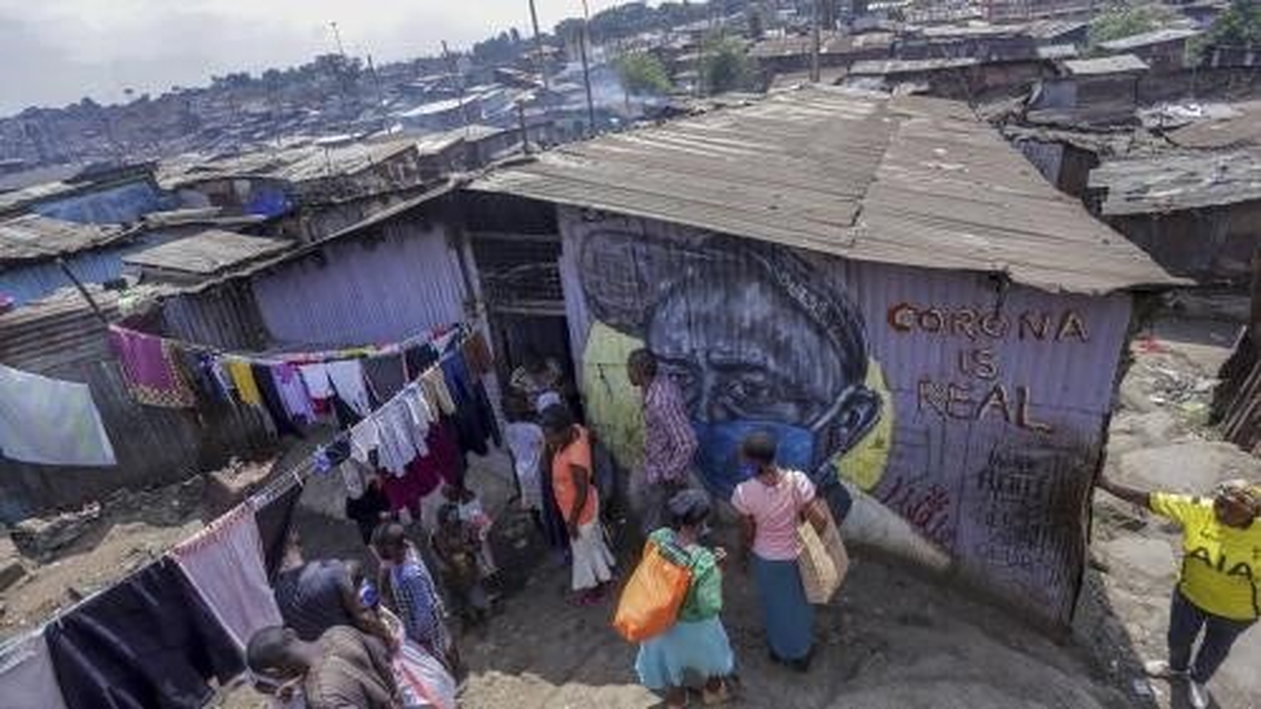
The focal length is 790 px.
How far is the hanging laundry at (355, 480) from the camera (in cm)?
621.3
